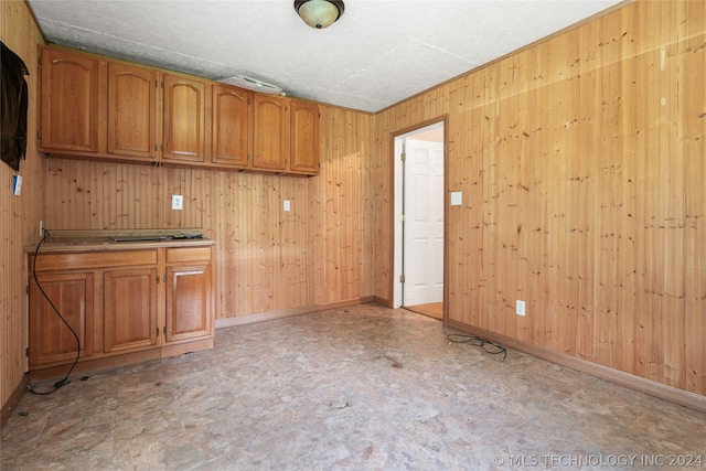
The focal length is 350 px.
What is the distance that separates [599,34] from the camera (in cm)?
240

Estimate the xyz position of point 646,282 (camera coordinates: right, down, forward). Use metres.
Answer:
(1.87, 0.30, 2.20)

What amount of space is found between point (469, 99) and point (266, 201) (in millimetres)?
2346

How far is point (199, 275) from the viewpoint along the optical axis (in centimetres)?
286

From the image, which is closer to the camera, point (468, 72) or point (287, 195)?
point (468, 72)

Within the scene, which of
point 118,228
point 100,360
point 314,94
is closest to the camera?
point 100,360

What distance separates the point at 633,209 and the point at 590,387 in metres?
1.21

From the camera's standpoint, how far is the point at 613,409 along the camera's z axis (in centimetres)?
203

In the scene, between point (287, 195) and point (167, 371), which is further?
point (287, 195)

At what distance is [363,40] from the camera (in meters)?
2.72

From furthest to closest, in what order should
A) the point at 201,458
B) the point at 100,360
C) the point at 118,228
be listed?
1. the point at 118,228
2. the point at 100,360
3. the point at 201,458

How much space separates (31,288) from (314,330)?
7.22 feet

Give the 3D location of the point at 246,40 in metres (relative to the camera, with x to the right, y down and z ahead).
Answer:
(-0.84, -1.53, 2.72)

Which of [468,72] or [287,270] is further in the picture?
[287,270]

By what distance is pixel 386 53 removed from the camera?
2939 mm

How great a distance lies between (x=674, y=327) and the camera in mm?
2102

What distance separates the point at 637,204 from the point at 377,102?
112 inches

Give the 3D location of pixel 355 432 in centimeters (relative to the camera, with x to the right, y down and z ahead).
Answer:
(1, 103, 181)

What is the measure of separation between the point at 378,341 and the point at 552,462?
1729 mm

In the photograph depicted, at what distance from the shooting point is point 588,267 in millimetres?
2484

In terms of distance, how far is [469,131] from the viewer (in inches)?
131

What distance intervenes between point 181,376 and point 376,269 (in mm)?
2717

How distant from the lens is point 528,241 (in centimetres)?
286
